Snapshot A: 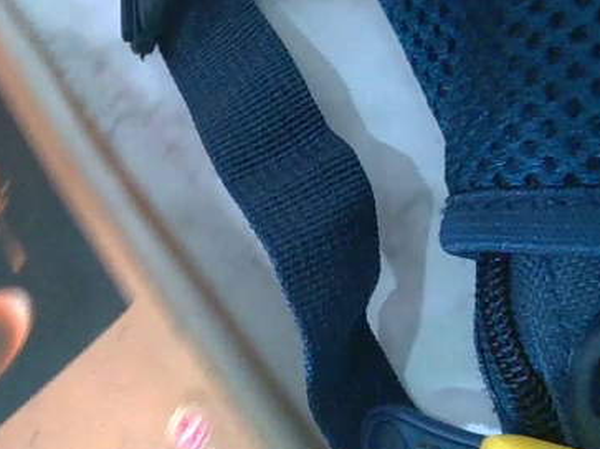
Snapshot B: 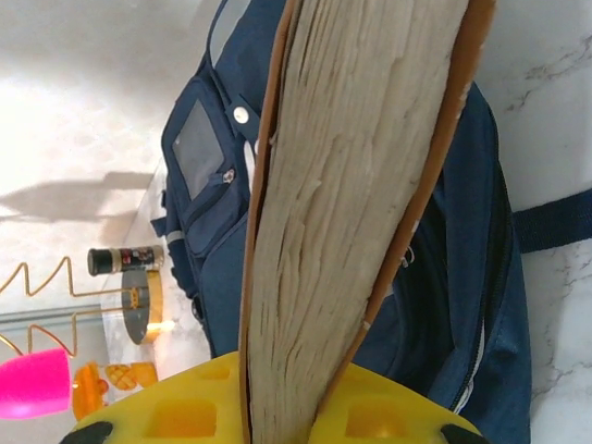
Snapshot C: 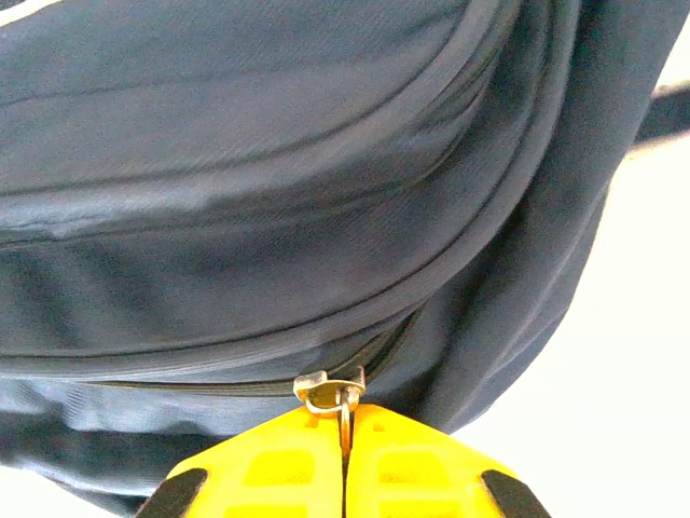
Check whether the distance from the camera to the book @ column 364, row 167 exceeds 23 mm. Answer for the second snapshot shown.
Yes.
